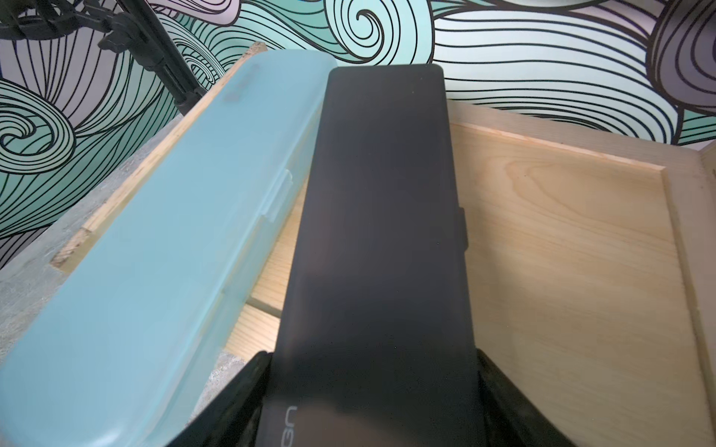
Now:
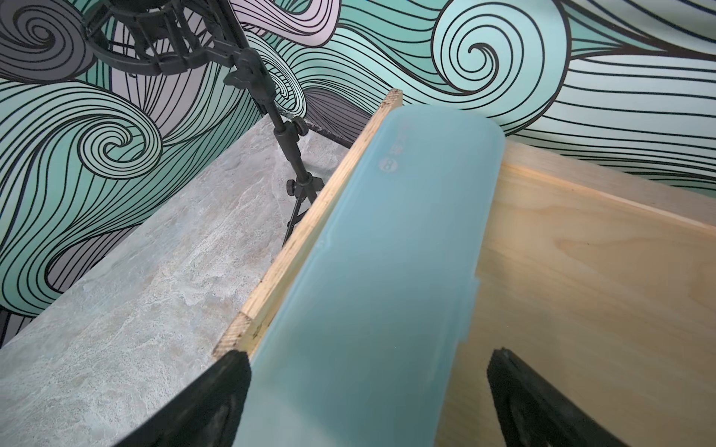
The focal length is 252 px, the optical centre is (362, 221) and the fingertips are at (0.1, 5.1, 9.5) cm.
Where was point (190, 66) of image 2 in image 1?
[60, 31]
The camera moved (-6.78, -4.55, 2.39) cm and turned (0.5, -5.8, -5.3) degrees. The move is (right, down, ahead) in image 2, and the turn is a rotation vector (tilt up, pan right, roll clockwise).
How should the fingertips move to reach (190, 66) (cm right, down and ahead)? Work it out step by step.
Match in image 1: (60, 31)
Lens distortion: small
Without the rotation = (60, 31) rotated by (-0.5, 5.8, 5.3) degrees = (133, 30)
Shift in x = 133 - 190 = -57 px
Pixels from centre = 133 - 362 = -229 px
Depth = (focal length * move right - pixels from centre * move ahead) / shift = (252 * (-6.78) - (-229) * 2.39) / (-57) = (-1708.56 - (-547.31)) / (-57) = -1161.25 / (-57) = 20.4 cm
Right of the camera ≈ -14.0 cm
Down from the camera ≈ -11.8 cm
From the fingertips = (right, down, depth) - fingertips = (-14.0, -11.8, 20.4) - (0.1, 5.1, 9.5) = (-14.1, -16.9, 10.9) cm
Between the fingers? no
